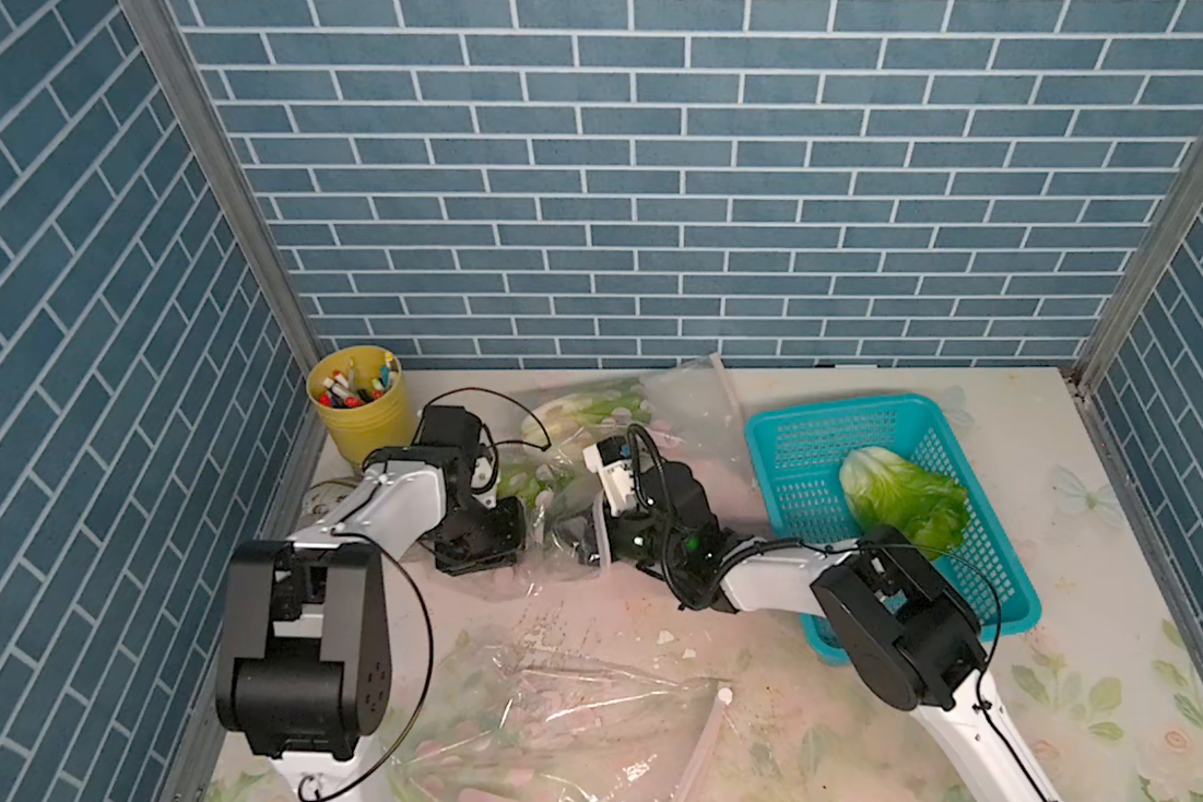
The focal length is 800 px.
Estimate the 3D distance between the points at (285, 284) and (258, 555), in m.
0.721
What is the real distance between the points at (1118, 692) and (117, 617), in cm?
108.2
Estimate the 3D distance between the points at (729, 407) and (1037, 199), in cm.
48.7
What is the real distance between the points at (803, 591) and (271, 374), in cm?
84.6
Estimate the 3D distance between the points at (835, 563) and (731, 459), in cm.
39.8
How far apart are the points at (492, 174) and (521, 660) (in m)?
0.600
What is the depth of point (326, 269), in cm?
112.2
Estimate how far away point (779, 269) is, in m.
1.124
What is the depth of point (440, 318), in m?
1.193
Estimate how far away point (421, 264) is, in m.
1.121
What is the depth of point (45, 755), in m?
0.716
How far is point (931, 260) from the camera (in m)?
1.113
